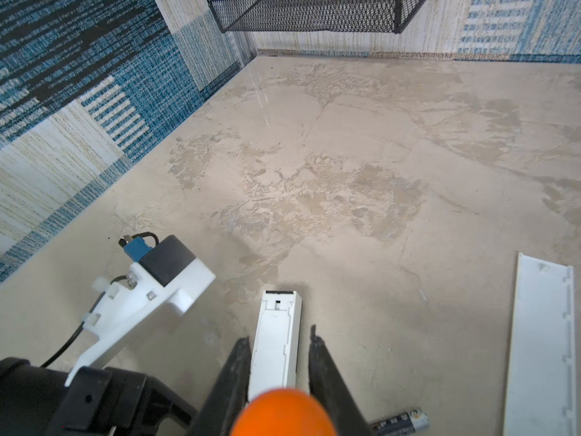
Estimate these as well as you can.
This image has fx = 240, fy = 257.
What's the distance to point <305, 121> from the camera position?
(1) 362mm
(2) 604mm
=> (1)
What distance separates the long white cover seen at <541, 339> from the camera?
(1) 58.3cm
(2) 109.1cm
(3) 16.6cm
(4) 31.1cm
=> (3)
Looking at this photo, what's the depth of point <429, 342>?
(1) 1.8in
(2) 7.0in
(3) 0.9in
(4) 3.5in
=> (2)
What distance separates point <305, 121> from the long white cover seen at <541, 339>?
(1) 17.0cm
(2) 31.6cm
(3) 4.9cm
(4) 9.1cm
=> (2)
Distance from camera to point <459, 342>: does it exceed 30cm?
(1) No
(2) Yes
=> (1)
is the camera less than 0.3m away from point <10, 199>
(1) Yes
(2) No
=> (2)
